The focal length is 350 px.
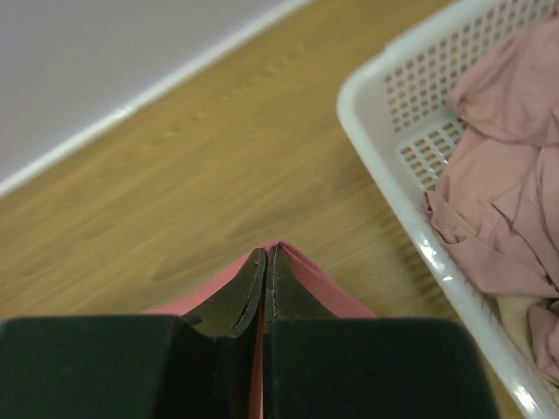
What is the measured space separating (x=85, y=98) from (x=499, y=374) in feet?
1.772

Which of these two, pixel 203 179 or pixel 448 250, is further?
pixel 203 179

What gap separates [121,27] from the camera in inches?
15.82

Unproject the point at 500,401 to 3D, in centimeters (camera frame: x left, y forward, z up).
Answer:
(-18.5, 28.8, -16.0)

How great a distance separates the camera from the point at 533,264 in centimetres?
26.6

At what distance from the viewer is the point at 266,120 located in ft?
1.375

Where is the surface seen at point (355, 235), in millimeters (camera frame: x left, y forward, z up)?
(-76, 356, -24)

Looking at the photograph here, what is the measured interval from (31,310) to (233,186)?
0.325 m

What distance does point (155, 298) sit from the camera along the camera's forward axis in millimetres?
407

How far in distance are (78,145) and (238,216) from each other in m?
0.289

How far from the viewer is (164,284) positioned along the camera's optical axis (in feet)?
1.339

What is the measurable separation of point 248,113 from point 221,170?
0.079m

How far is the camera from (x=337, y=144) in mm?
385

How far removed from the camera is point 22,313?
0.461m

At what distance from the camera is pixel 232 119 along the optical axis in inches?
17.08

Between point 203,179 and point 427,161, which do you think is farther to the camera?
point 203,179

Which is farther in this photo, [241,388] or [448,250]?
[448,250]

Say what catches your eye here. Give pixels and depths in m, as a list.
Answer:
- paler pink t-shirts [498, 175]: 0.300 m
